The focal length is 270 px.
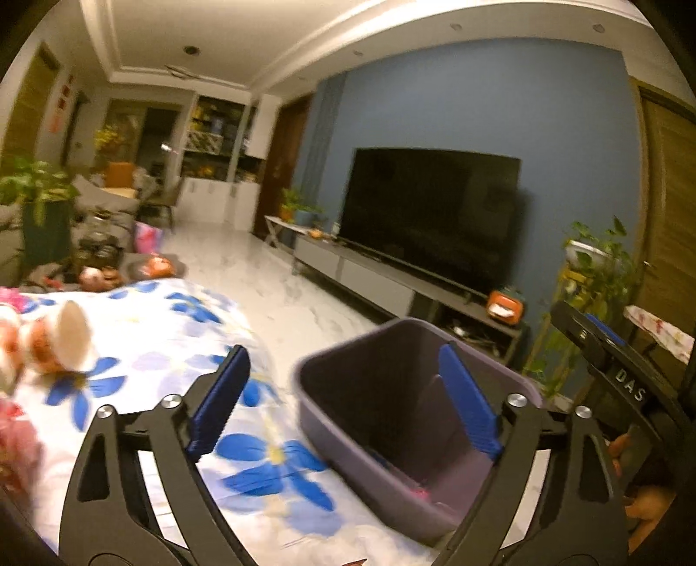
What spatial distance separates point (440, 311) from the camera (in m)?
1.387

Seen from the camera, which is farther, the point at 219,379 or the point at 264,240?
the point at 264,240

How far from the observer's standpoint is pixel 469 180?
1427 millimetres

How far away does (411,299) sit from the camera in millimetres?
1474

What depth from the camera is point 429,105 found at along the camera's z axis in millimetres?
1765

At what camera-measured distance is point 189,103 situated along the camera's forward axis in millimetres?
3428

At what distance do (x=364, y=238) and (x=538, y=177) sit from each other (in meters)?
1.402

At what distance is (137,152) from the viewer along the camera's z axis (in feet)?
10.608

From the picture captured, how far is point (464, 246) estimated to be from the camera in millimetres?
1481

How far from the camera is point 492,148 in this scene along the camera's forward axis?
4.680 feet

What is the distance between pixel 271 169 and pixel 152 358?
427.5 centimetres

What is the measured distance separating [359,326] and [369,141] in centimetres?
171.6

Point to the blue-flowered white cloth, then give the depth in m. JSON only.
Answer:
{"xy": [165, 330], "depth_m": 0.257}

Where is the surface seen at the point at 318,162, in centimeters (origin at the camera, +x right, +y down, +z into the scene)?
(-32.7, -136.2, 292.3)

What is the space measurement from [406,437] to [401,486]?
27.1 cm

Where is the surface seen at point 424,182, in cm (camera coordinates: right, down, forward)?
(54.0, -65.2, 168.1)

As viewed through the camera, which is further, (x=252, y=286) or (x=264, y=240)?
(x=264, y=240)

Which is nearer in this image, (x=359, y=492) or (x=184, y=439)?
(x=184, y=439)
